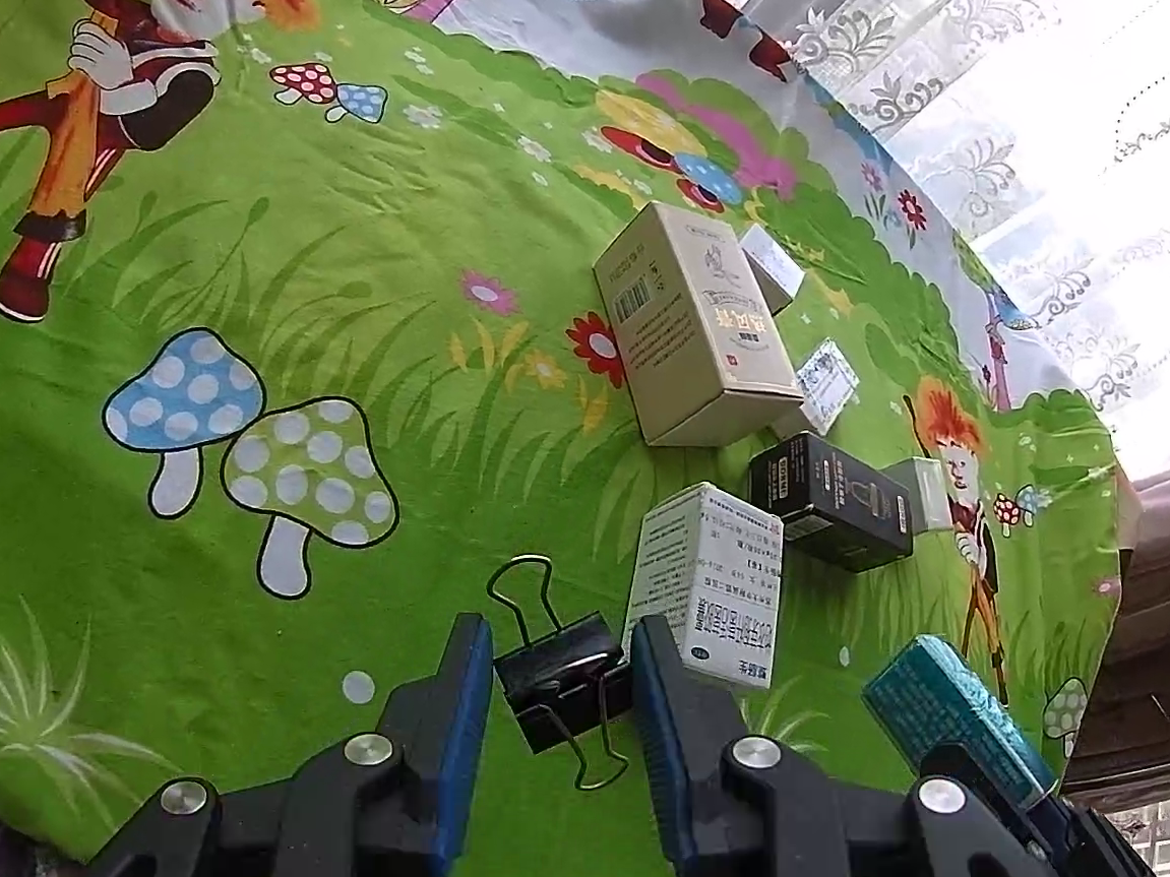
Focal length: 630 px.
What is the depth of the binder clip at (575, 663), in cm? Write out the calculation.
Real size: about 2.5 cm
Endpoints: (506, 698), (617, 643)
Size in the image = sqrt((617 - 506)^2 + (698 - 643)^2) = 124 px
Distance = focal length * real size / size in the image = 630 * 2.5 / 124 = 12.7 cm
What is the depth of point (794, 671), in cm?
26.1
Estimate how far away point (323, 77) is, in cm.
25.3
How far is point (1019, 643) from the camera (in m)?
0.389
